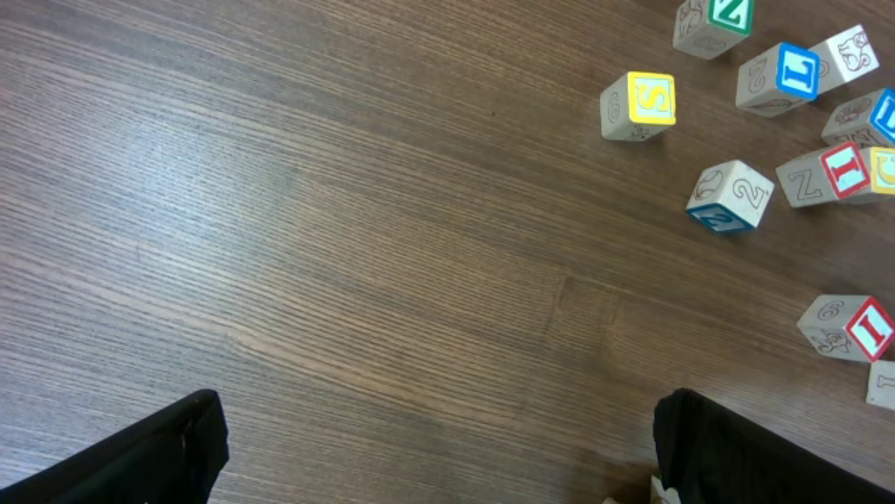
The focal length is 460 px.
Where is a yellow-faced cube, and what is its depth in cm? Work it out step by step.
Location: (638, 104)
Endpoints: (600, 106), (674, 106)
Size in pixels = 674 - 600 = 74 px
Real size ≈ 4.1 cm
Distance = focal length × real size / size in pixels = 460 × 4.1 / 74 = 25.5 cm
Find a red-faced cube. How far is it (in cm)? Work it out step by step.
Location: (846, 326)
Endpoints: (846, 296), (846, 359)
Size in pixels = 359 - 296 = 63 px
Real size ≈ 3.9 cm
Distance = focal length × real size / size in pixels = 460 × 3.9 / 63 = 28.5 cm
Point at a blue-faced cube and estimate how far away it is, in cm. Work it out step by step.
Location: (732, 193)
Endpoints: (715, 231), (745, 164)
Size in pixels = √((745 - 715)² + (231 - 164)²) = 73 px
Real size ≈ 4.3 cm
Distance = focal length × real size / size in pixels = 460 × 4.3 / 73 = 27.1 cm
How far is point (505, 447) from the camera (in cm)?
25.3
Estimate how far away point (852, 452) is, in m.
0.296
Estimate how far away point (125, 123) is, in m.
0.231
